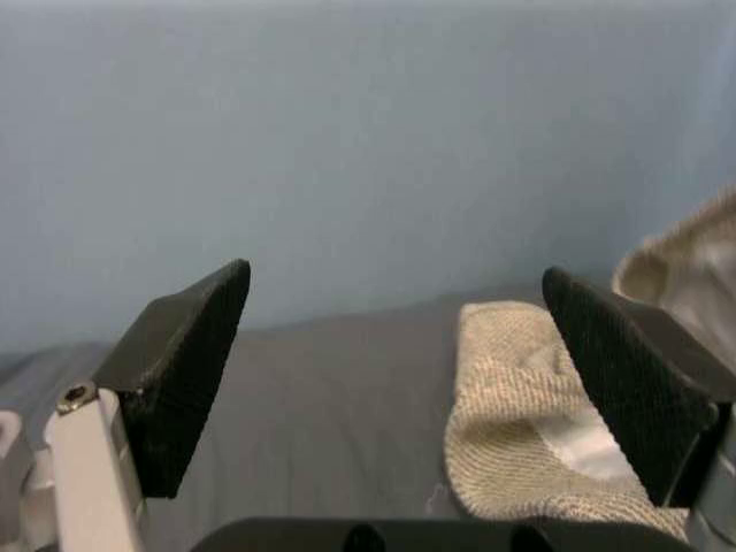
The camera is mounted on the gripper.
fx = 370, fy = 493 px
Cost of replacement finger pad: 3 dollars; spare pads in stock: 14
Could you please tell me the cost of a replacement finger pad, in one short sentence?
A replacement finger pad costs 3 dollars.
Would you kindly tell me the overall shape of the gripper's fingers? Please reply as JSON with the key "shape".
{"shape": "wedge"}
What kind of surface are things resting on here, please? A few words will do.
A grey, fabric-like surface
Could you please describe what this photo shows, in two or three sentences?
Two dark gripper fingers reach in from the left and right sides, with pale mounts behind them. Between and beyond them is a grey, fabric-like surface with a plain blue-grey backdrop. On the right lies a folded beige item with a knitted texture and a white patch, and more beige and whitish material is visible at the right edge.
The spot at pixel <687, 454> and the point located at <505, 392>: how much farther off is the second one?
219mm
